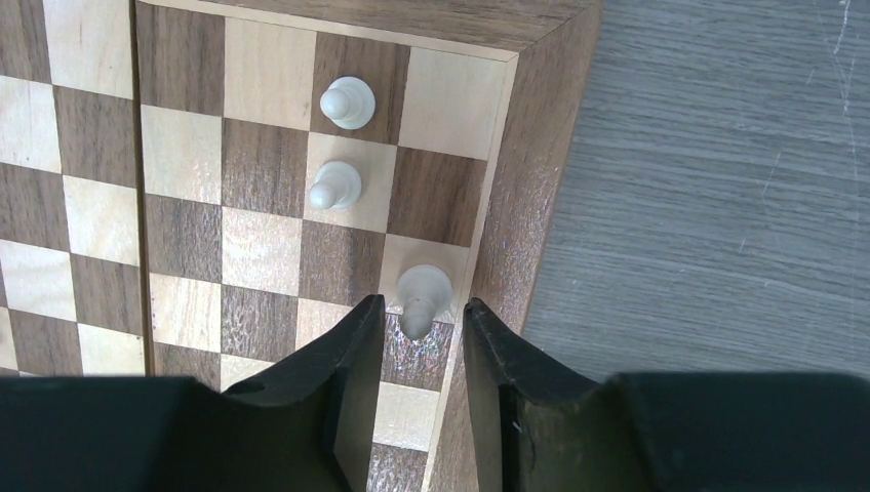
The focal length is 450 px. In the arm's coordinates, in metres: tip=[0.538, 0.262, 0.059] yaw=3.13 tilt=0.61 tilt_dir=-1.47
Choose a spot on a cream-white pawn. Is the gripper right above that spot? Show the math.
Cream-white pawn: pixel (424, 289)
Spot straight below the gripper: (420, 305)
Offset right in the image ≈ 0.001 m
Offset up in the image ≈ 0.004 m
Image right, in the arm's axes = (cos(yaw), sin(yaw)) = (cos(3.13), sin(3.13)) = (-1.000, 0.012)
Image up, in the arm's axes = (-sin(yaw), cos(yaw)) = (-0.012, -1.000)
Move = offset right · image right + offset up · image up = 0.001 · (-1.000, 0.012) + 0.004 · (-0.012, -1.000) = (-0.001, -0.004) m
New position = tip + move = (0.538, 0.262) + (-0.001, -0.004) = (0.537, 0.258) m
Distance to move = √((-0.001)² + (-0.004)²) = 0.004 m
Lined up (within 0.02 m)? 0.004 < 0.02, so yes
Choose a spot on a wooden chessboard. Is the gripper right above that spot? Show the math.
Wooden chessboard: pixel (180, 269)
Spot straight below the gripper: (420, 305)
Offset right in the image ≈ -0.092 m
Offset up in the image ≈ 0.006 m
Image right, in the arm's axes = (cos(yaw), sin(yaw)) = (cos(3.13), sin(3.13)) = (-1.000, 0.012)
Image up, in the arm's axes = (-sin(yaw), cos(yaw)) = (-0.012, -1.000)
Move = offset right · image right + offset up · image up = -0.092 · (-1.000, 0.012) + 0.006 · (-0.012, -1.000) = (0.092, -0.007) m
New position = tip + move = (0.538, 0.262) + (0.092, -0.007) = (0.630, 0.255) m
Distance to move = √(0.092² + (-0.007)²) = 0.092 m
Lined up (within 0.02 m)? 0.092 ≥ 0.02, so no
